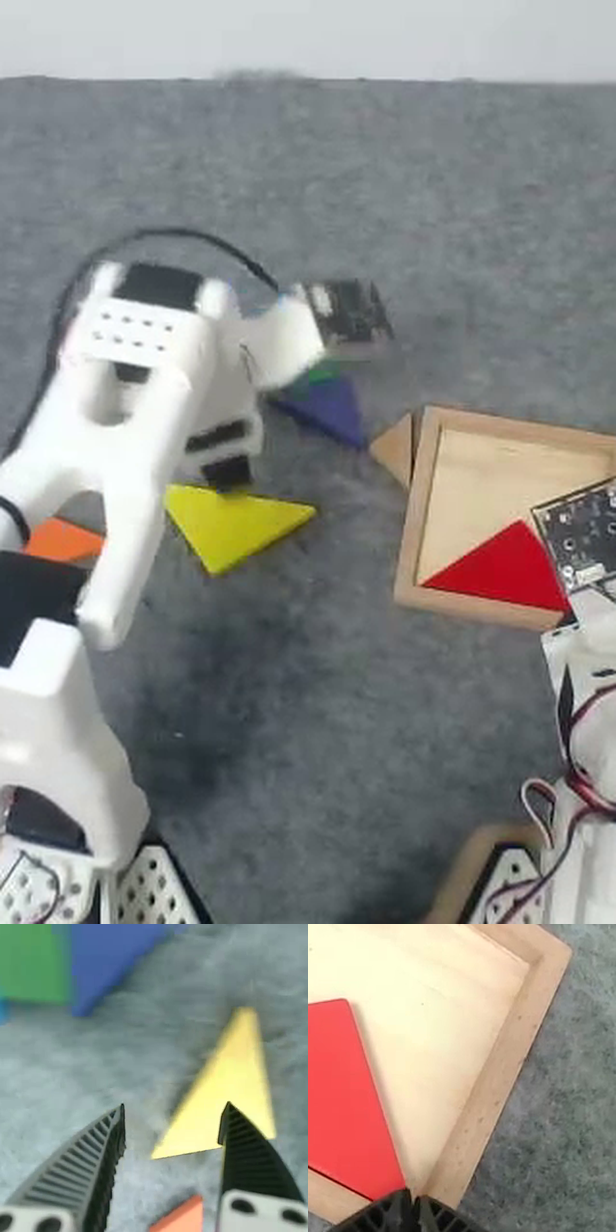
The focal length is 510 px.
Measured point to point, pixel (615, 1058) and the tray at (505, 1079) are 0.05 m apart.
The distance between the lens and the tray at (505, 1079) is 0.17 m.
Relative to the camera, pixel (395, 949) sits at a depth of 0.18 m.
